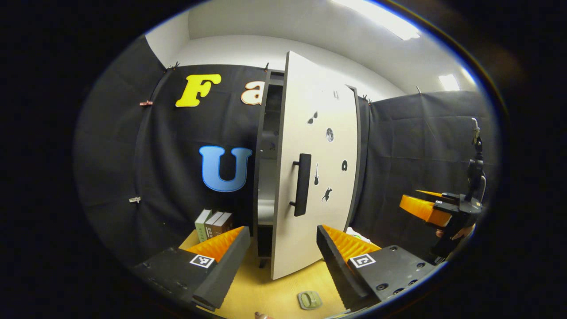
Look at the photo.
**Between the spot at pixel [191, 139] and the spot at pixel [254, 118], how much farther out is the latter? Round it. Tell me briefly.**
Just about 15 centimeters.

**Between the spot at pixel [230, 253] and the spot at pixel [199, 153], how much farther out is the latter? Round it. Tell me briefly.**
Just about 67 centimeters.

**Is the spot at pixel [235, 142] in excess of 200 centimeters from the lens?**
nope

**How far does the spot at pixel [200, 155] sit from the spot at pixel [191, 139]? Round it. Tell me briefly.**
Roughly 13 centimeters.

